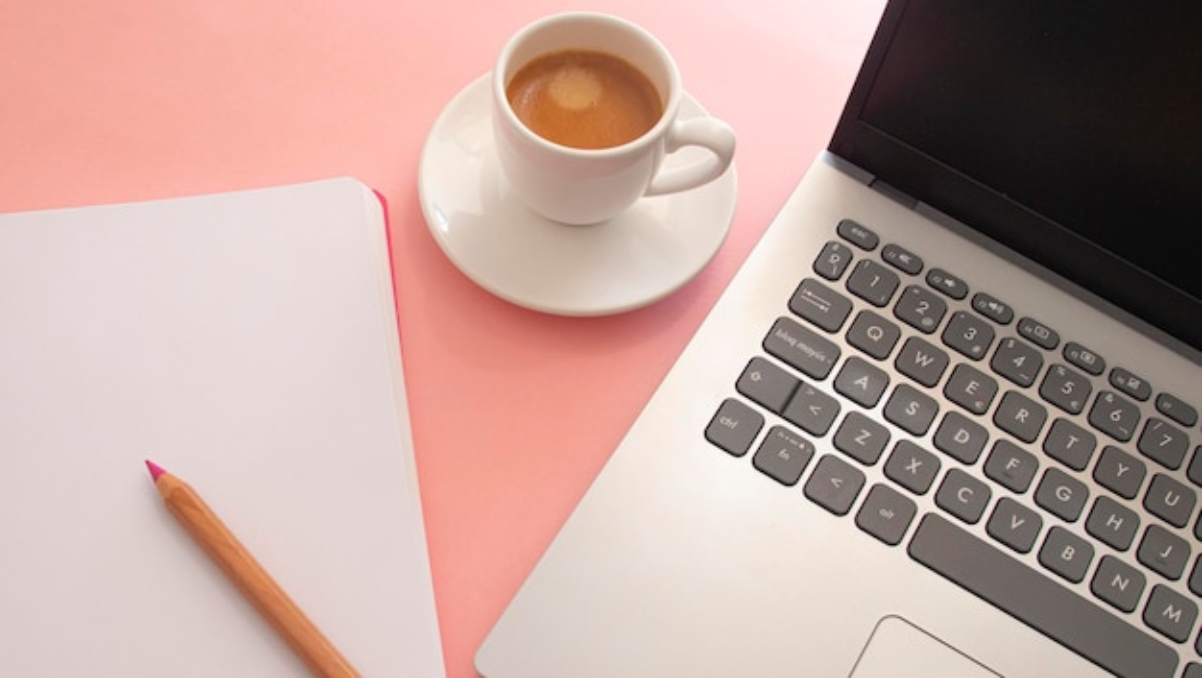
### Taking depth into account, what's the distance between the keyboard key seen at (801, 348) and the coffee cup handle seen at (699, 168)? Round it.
0.08 m

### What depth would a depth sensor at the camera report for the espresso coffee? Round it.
0.62 m

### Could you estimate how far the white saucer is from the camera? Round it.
0.63 m

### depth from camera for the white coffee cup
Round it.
0.60 m

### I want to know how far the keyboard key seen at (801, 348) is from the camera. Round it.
0.60 m

